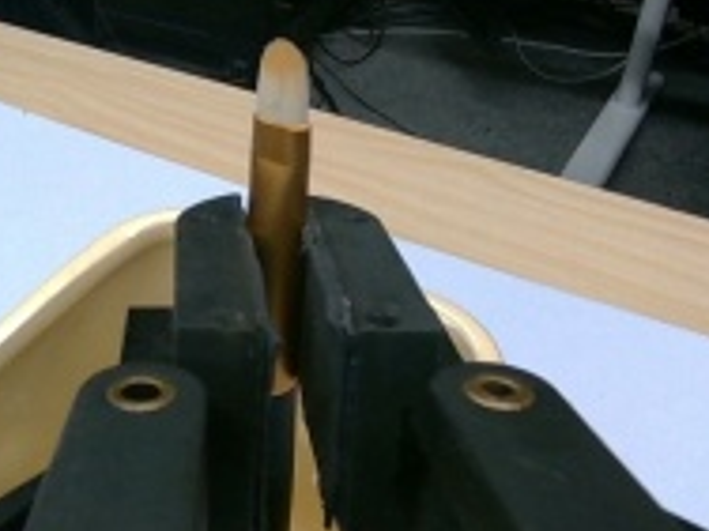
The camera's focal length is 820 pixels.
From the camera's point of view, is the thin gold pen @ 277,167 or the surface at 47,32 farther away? The surface at 47,32
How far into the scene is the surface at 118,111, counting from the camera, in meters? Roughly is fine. 0.44 m
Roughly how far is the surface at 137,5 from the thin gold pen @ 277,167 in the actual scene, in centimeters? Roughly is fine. 160 cm
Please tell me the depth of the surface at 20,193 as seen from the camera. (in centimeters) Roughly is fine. 35 cm
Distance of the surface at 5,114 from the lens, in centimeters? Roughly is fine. 40 cm
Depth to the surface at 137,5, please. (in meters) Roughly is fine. 1.55 m
